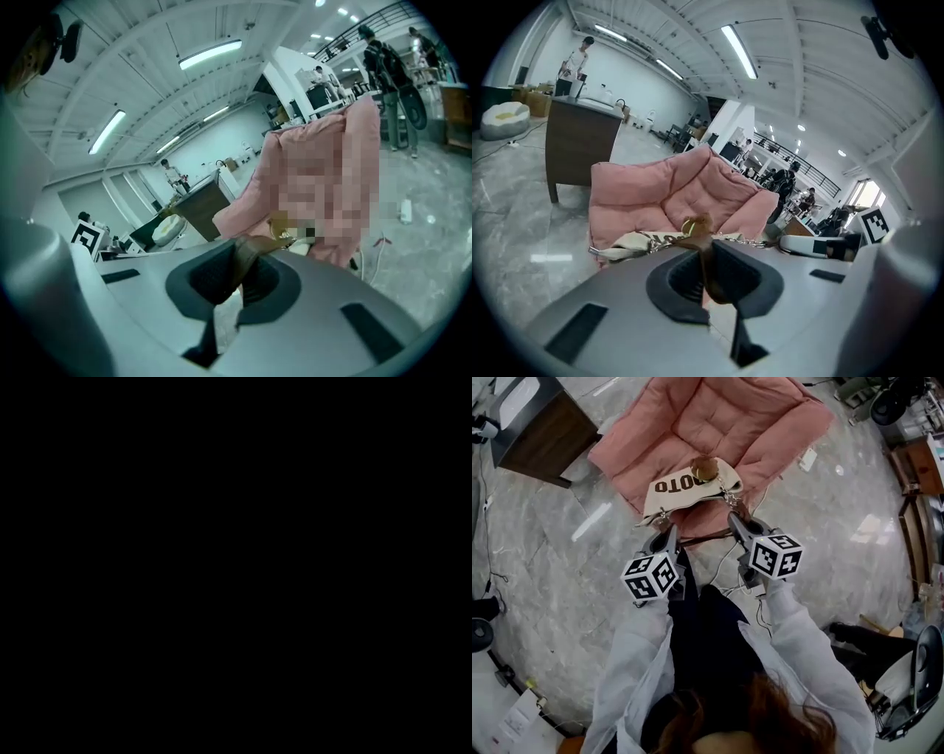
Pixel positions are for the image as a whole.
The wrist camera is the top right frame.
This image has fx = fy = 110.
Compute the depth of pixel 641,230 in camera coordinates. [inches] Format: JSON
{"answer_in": 17.8}
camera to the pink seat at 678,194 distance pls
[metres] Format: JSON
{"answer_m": 0.653}
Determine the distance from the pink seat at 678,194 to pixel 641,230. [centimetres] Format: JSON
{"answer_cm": 28.9}
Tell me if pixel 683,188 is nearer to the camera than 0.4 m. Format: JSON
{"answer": false}
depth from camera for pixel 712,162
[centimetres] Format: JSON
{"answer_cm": 71.4}
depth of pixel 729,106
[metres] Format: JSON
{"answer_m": 3.274}
